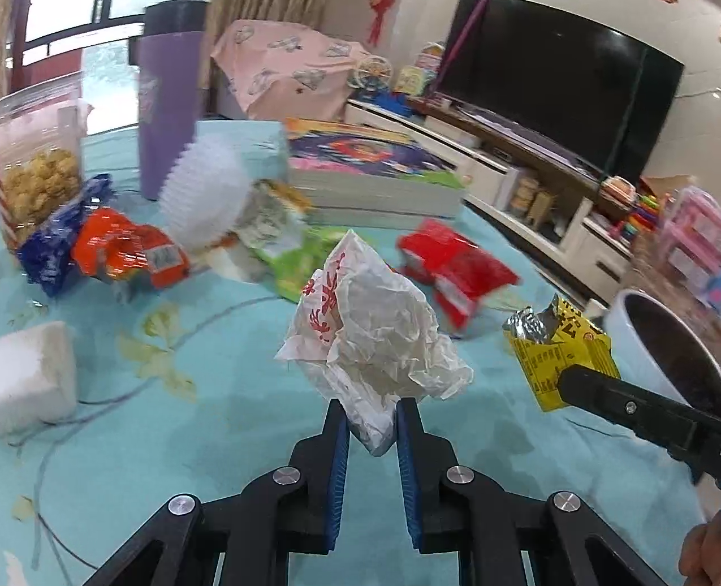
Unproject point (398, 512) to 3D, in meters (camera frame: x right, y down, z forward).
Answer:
(0.015, 0.089, 0.121)

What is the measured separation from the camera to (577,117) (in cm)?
113.6

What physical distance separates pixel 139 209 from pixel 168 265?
11.4 centimetres

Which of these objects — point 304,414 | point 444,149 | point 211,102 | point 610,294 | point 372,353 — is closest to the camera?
point 372,353

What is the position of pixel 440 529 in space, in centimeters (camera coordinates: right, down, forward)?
(1.6, 4.8, 5.8)

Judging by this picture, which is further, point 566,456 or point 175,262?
point 175,262

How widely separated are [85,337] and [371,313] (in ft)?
0.540

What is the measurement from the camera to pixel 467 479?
0.068 metres

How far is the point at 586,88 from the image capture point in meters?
1.048

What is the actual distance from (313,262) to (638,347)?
0.241m

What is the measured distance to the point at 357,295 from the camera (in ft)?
0.358

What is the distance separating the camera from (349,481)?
128 millimetres

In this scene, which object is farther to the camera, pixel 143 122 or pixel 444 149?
pixel 444 149

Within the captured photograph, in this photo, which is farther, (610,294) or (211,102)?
(211,102)

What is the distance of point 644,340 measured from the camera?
0.902ft

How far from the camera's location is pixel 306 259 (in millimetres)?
204

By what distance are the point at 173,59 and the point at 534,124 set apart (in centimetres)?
155.2

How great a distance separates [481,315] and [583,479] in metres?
0.130

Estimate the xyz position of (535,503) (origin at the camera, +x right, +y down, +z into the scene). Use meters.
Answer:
(0.040, 0.047, 0.062)

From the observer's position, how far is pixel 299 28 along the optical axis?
6.082ft

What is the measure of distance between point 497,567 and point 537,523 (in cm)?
2.0

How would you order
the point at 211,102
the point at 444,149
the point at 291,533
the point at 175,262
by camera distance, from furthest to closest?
1. the point at 211,102
2. the point at 444,149
3. the point at 175,262
4. the point at 291,533

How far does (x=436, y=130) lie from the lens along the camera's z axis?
1547mm
